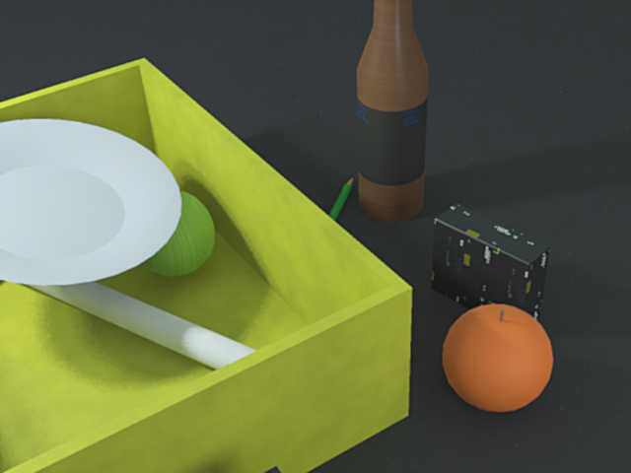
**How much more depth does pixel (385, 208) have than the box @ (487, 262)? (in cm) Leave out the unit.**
13.0

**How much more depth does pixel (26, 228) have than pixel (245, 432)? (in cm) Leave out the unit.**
14.5

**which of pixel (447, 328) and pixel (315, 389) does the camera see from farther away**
pixel (447, 328)

